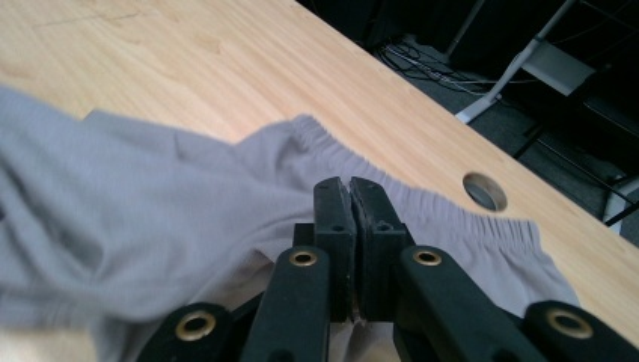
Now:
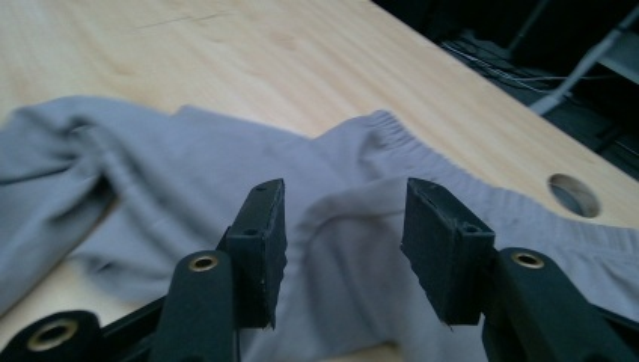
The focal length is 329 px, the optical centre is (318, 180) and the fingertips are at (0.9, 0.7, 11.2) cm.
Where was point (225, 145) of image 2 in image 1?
[134, 152]
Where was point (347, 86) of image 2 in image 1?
[272, 90]
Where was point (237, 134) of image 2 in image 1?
[150, 141]
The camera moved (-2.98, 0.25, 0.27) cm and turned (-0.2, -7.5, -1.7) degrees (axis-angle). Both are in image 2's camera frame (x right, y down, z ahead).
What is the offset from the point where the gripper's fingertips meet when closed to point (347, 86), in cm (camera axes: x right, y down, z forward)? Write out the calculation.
In image 1: (272, 90)
Lens distortion: small
With the camera's turn undone = (272, 90) rotated by (0.2, 7.5, 1.7) degrees = (318, 89)
Disparity in x = 318 - 347 = -29 px
Pixels from centre = 318 - 318 = 0 px
Depth = (focal length × move right - pixels from centre × move ahead) / disparity = (329 × (-2.98) - 0 × 0.27) / (-29) = (-980.42 - 0) / (-29) = -980.42 / (-29) = 33.8 cm
Right of the camera = (x - centre x) × depth / focal length = (347 - 318) × 33.8 / 329 = 3.0 cm
Down from the camera = (y - centre y) × depth / focal length = (86 - 180) × 33.8 / 329 = -9.7 cm
From the fingertips = (right, down, depth) - fingertips = (3.0, -9.7, 33.8) - (0.9, 0.7, 11.2) = (2.1, -10.4, 22.6) cm
If I closed now, would that point be between the fingertips? no
